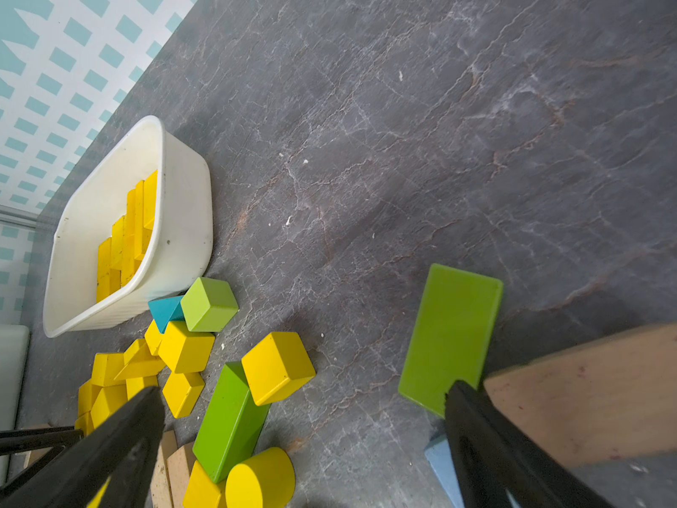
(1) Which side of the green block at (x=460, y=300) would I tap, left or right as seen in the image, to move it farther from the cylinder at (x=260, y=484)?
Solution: Left.
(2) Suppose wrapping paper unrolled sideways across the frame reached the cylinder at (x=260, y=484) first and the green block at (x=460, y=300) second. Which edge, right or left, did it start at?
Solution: Left.
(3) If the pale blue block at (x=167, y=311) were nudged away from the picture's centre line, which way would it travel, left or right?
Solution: Left.
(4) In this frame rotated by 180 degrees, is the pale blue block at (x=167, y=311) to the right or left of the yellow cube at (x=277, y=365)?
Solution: Right.
